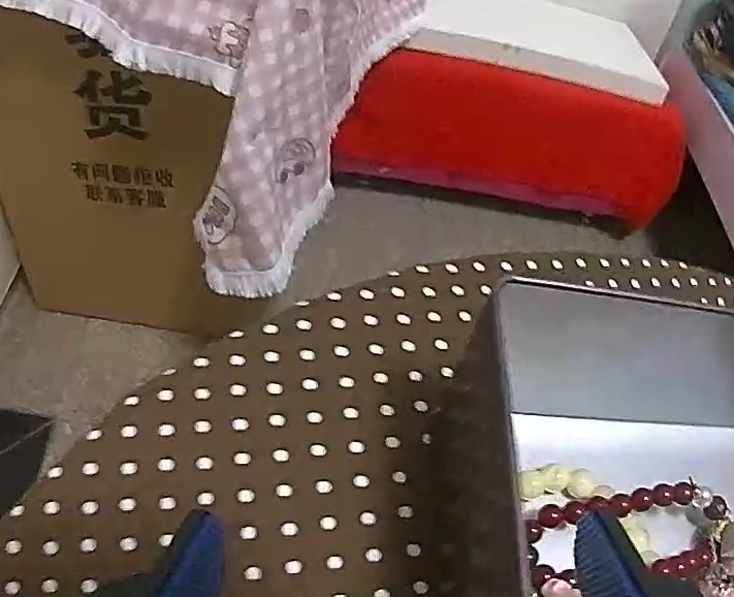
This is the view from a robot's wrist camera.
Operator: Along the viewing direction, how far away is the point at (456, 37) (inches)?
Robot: Approx. 43.1 in.
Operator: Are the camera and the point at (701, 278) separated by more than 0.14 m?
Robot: Yes.
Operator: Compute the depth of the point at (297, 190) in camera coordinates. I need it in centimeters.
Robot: Approx. 70.1 cm.
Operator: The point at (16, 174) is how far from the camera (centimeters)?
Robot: Approx. 82.9 cm.
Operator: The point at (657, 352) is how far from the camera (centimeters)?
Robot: Approx. 17.9 cm.
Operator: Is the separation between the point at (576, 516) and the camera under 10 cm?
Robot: No.
